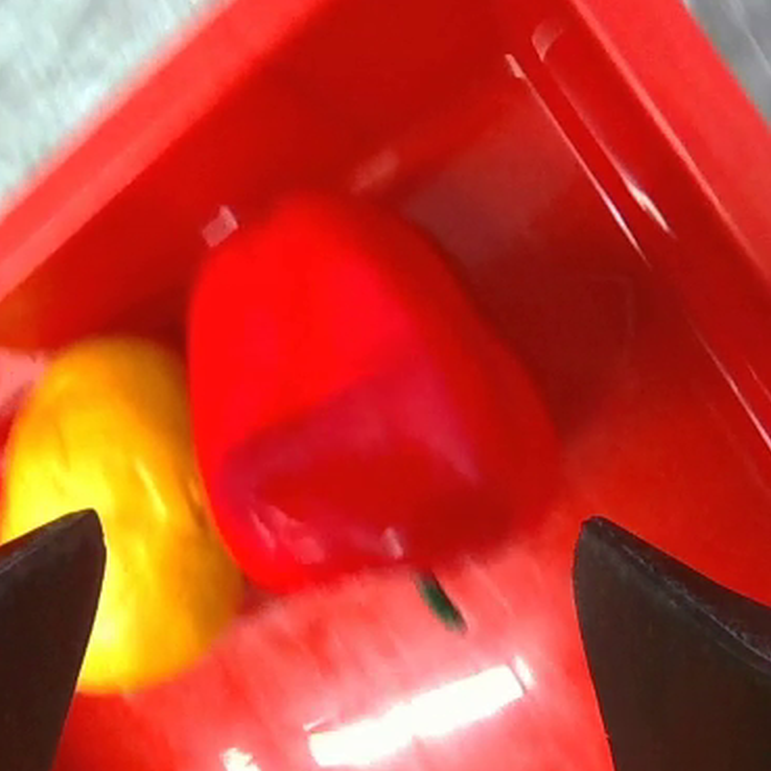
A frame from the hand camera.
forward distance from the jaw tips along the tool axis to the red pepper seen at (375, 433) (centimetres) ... 2.1
